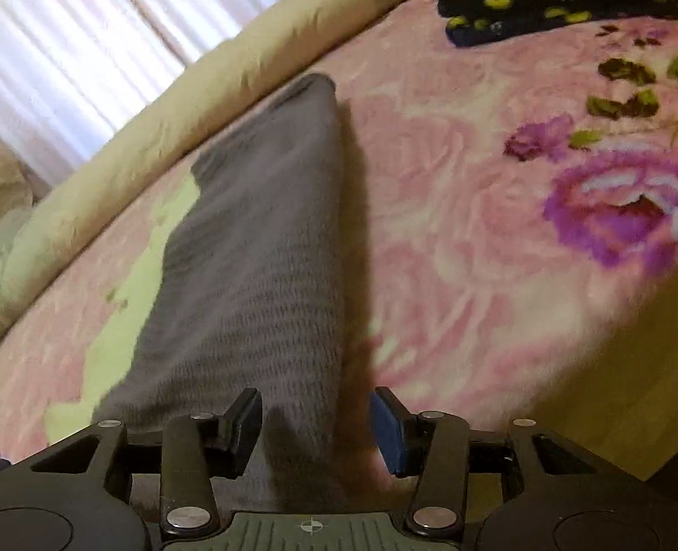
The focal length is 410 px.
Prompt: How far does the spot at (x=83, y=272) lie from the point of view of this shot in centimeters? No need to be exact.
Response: Approximately 68 cm.

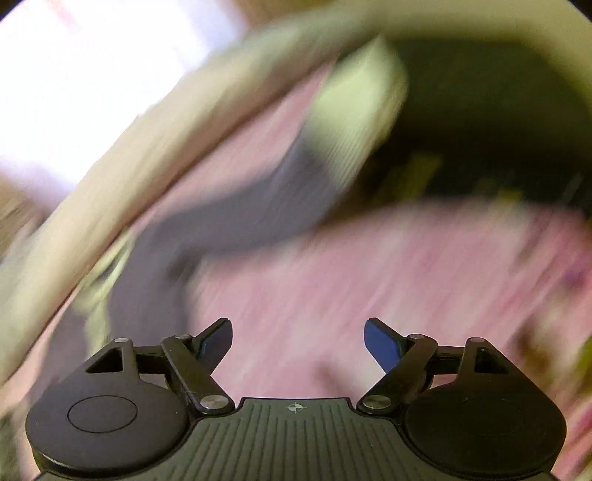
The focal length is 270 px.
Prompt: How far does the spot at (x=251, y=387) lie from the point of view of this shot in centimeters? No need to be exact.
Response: Approximately 23 cm.

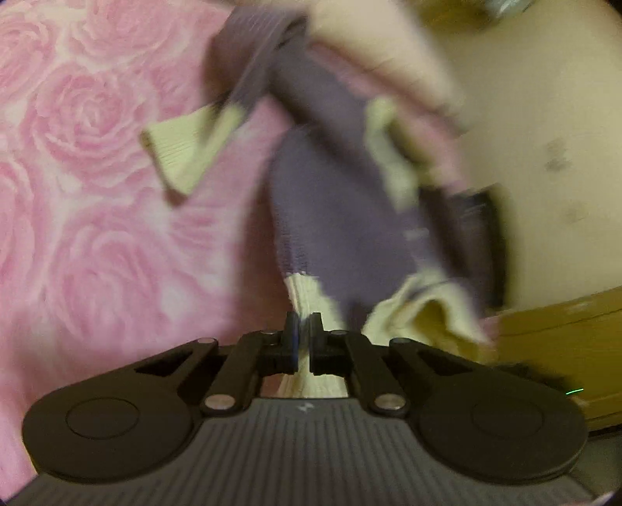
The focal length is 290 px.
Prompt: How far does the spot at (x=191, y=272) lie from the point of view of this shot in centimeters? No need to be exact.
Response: Approximately 21 cm.

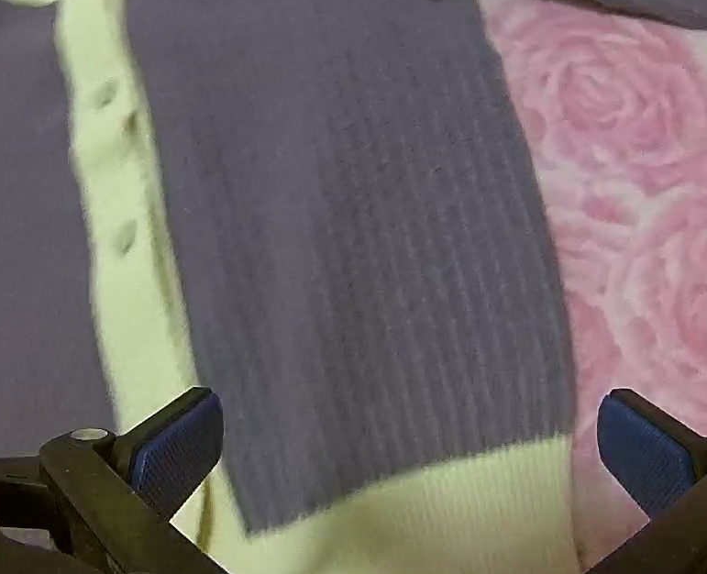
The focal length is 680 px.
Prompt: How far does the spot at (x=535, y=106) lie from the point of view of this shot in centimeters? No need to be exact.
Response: Approximately 35 cm.

